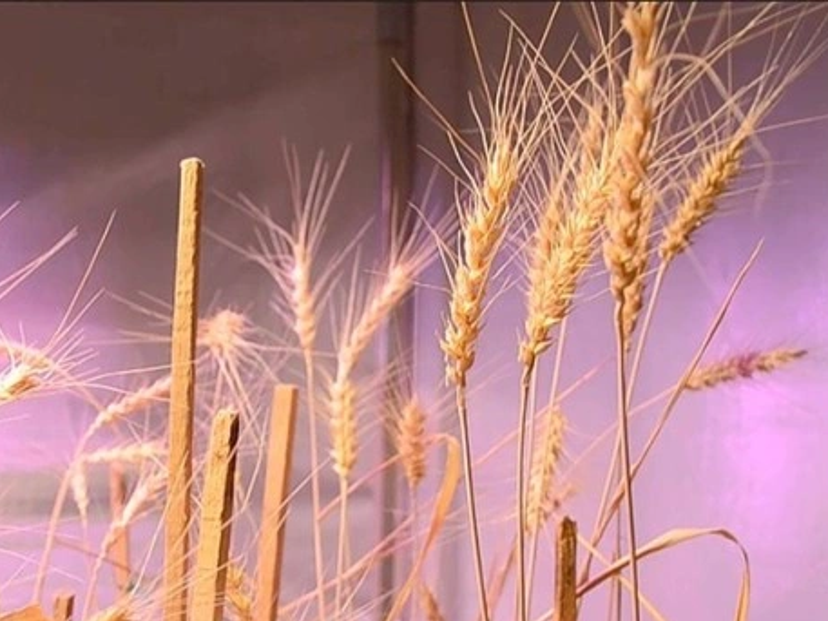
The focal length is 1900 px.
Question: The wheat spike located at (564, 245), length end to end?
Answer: roughly 10 cm

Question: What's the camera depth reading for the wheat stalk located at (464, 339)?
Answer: roughly 72 cm

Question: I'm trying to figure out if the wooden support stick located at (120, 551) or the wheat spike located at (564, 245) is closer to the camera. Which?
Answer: the wheat spike

